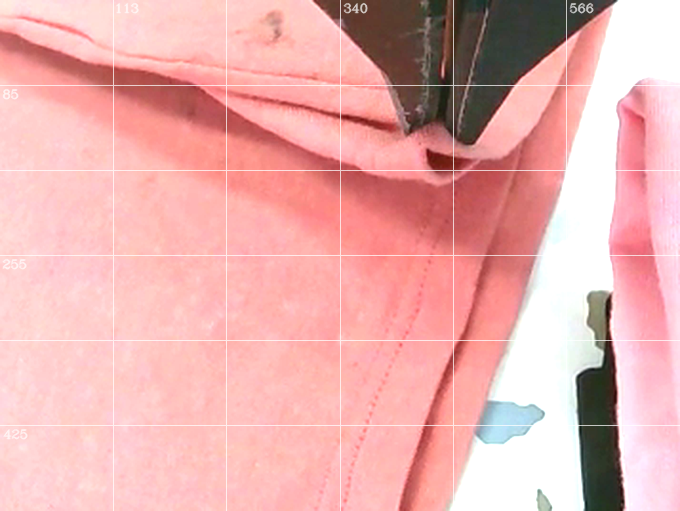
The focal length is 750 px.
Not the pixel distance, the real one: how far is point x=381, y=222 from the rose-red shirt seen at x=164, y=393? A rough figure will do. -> 3 inches.
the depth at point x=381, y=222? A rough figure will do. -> 8 inches.
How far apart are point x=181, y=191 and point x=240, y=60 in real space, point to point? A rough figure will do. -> 2 inches.
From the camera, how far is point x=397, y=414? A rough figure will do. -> 7 inches.
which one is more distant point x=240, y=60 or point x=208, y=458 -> Point x=240, y=60.
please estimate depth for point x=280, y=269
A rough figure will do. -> 8 inches.
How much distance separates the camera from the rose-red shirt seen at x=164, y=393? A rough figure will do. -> 8 inches.
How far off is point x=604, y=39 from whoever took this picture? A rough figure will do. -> 8 inches.
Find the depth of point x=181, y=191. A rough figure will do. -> 9 inches.
